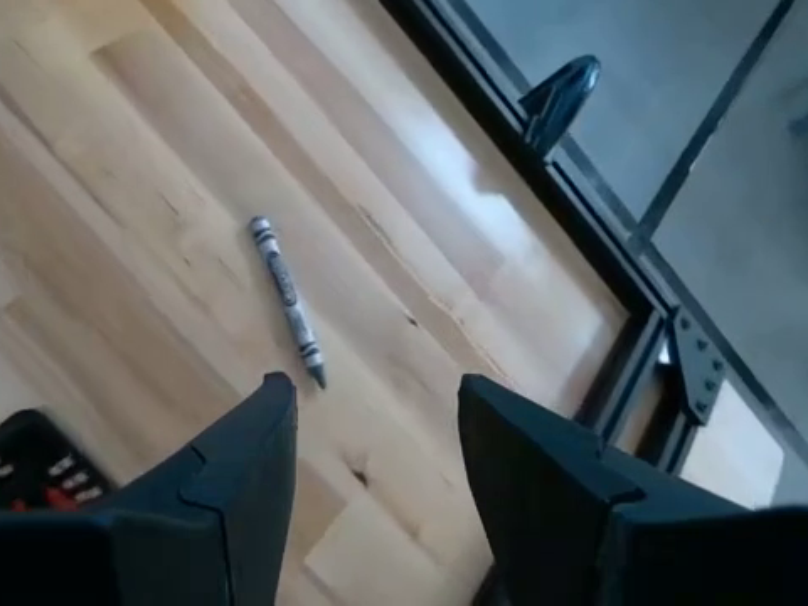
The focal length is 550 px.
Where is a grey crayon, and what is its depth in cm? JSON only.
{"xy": [263, 233], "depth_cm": 27.4}
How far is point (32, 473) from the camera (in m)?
0.18
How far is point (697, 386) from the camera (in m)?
0.37
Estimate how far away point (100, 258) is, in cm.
24.2
